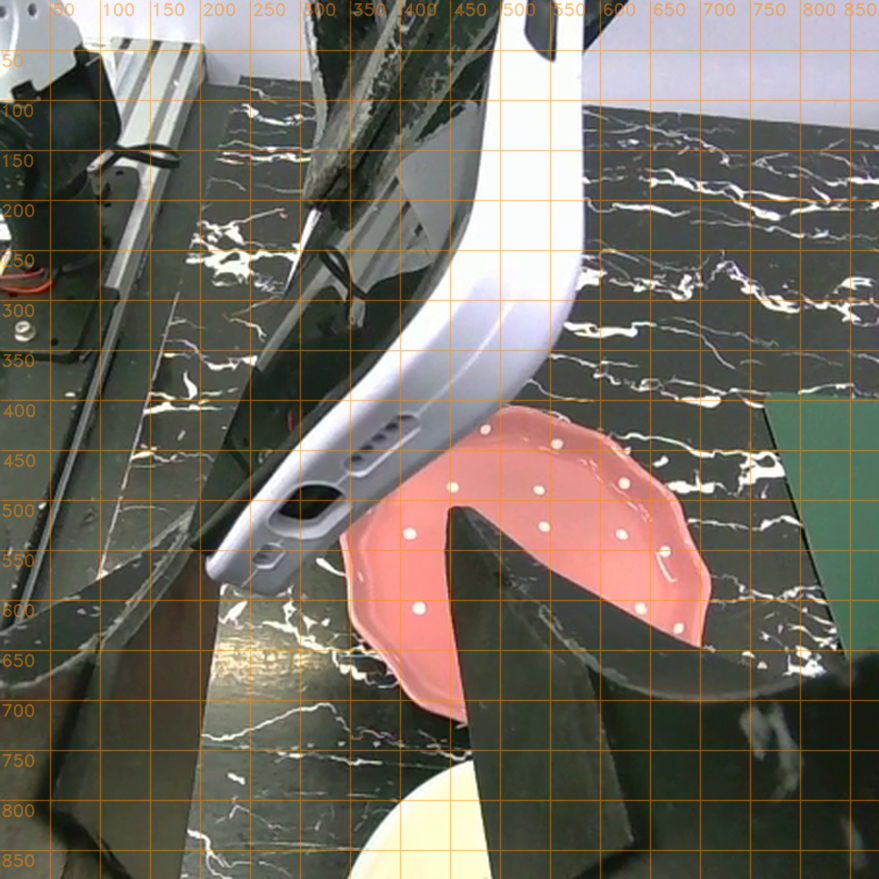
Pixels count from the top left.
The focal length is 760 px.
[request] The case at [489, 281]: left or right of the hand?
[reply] Right.
